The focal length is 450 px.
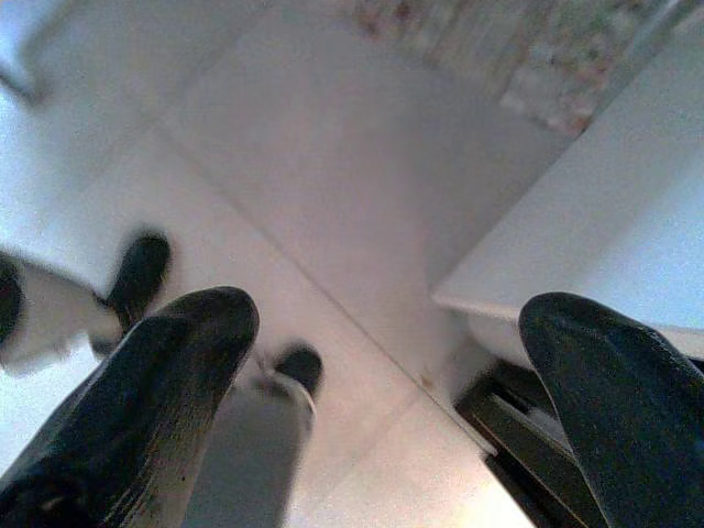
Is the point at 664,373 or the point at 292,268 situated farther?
the point at 292,268

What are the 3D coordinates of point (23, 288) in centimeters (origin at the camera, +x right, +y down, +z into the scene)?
(-24.5, 2.0, 33.0)

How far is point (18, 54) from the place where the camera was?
0.64 m

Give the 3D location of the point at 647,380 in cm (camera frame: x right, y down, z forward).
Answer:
(4.4, 1.8, 6.5)

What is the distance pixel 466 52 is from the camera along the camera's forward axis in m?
0.66

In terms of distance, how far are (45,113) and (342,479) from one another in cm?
68.0

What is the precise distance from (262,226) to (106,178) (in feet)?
0.78

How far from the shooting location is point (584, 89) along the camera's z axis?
657 mm

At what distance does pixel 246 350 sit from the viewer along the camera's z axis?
105 mm

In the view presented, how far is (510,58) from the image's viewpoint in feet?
2.17

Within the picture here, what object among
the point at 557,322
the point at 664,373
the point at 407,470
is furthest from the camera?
the point at 407,470

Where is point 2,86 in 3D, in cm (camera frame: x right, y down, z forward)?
(-50.3, -25.5, 63.7)

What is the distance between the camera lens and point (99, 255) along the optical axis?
637 mm

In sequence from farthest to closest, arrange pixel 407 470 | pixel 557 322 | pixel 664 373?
pixel 407 470 > pixel 557 322 > pixel 664 373

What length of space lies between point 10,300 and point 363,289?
41.4 centimetres

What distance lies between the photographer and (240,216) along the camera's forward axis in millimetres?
639

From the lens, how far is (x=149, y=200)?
2.099 ft

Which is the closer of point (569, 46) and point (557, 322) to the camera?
point (557, 322)

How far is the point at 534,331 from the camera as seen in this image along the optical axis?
9.6cm

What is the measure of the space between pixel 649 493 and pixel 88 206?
724 millimetres

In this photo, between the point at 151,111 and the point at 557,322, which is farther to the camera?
the point at 151,111

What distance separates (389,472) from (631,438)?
0.63 m

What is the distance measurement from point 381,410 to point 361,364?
72 millimetres
